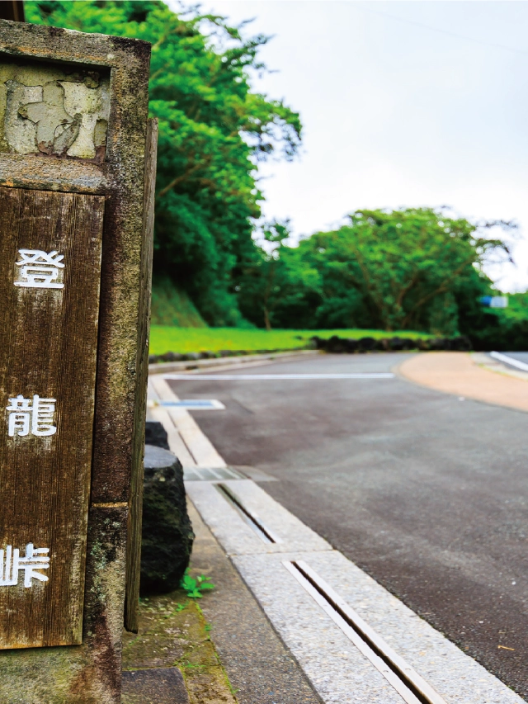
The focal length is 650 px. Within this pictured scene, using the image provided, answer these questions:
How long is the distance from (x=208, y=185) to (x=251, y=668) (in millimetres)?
21310

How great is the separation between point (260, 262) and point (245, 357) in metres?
13.9

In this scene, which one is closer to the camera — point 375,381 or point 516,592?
point 516,592

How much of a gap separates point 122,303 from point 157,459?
5.72ft

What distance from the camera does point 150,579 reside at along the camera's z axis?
3.21 meters

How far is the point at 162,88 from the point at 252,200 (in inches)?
211

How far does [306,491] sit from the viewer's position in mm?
5660

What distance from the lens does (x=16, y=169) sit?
1923mm

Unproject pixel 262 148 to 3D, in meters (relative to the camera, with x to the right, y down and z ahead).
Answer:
(-0.05, -7.60, 24.50)

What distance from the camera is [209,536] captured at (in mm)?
4320

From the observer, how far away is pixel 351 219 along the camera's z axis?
38031 mm

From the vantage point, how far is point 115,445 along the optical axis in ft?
6.55

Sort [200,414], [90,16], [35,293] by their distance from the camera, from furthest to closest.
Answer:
1. [90,16]
2. [200,414]
3. [35,293]

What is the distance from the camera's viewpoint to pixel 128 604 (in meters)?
2.27

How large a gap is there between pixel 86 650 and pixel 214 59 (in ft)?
71.9

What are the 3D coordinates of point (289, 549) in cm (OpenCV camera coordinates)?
(16, 124, 412)

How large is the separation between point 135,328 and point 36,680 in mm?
1084

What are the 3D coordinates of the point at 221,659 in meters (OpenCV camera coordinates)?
(-0.17, 1.27, 2.69)

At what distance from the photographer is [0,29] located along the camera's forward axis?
6.25ft

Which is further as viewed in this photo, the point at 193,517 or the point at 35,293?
the point at 193,517

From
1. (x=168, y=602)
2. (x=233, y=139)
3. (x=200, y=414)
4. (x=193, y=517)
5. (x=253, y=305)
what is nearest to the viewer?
(x=168, y=602)

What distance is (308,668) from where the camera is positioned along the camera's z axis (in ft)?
8.60

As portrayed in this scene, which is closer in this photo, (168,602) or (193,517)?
(168,602)
